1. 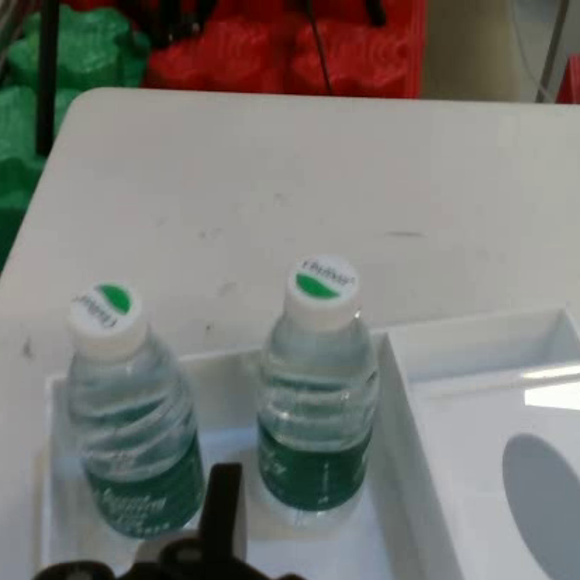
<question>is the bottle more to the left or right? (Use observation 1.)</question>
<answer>left</answer>
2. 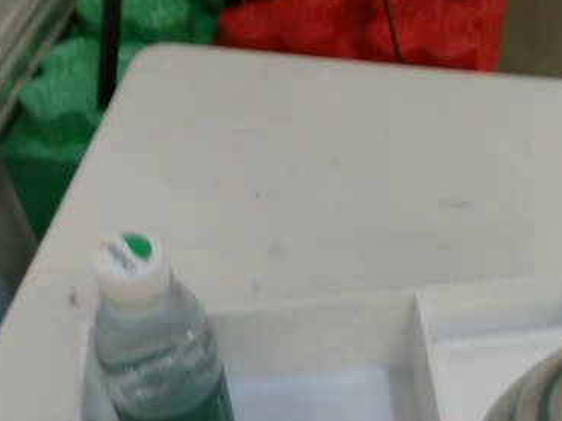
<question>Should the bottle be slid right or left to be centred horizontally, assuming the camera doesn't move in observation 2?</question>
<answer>right</answer>
